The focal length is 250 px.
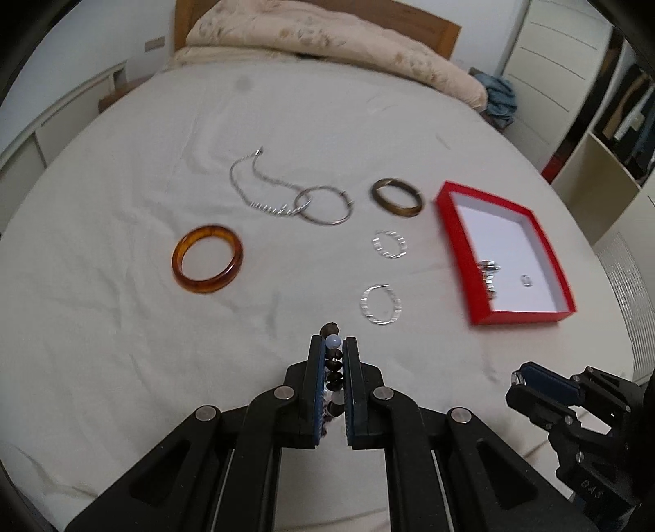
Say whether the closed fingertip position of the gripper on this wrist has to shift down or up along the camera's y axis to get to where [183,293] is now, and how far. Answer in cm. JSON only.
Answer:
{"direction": "up", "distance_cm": 2.1}

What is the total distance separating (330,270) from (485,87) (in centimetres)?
186.4

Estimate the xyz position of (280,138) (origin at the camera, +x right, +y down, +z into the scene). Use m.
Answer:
(-0.090, -0.236, 0.374)

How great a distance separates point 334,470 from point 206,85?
94.7 cm

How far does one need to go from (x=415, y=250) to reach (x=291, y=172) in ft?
0.64

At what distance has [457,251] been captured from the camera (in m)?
0.28

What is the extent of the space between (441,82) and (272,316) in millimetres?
1405

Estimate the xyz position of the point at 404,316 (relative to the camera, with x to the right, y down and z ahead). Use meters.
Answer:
(0.068, 0.037, 0.233)

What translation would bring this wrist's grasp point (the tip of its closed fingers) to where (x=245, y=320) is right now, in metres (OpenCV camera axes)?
(-0.074, 0.001, 0.074)

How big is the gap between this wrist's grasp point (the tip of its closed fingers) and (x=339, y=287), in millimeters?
112

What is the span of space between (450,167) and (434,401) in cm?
43.2

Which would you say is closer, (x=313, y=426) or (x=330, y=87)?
(x=313, y=426)

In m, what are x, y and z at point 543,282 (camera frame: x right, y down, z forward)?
(0.337, 0.008, 0.300)

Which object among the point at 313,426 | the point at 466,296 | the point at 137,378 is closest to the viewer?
the point at 313,426

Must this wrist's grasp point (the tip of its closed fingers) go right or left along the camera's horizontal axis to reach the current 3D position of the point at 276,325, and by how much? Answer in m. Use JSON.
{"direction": "left", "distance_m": 0.048}

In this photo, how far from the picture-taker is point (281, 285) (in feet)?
0.75

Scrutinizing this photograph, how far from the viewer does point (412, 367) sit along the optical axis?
0.21 m

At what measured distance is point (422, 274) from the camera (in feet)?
0.87

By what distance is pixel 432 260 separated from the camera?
28.0 centimetres

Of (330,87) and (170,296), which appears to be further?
(330,87)

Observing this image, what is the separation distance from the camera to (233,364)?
183mm

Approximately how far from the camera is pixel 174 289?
20.5 cm

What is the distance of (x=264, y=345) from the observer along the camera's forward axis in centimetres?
19.7

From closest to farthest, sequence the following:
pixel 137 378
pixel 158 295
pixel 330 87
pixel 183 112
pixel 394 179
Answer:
pixel 137 378
pixel 158 295
pixel 394 179
pixel 183 112
pixel 330 87

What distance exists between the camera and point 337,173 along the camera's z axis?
0.34m

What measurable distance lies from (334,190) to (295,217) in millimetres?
75
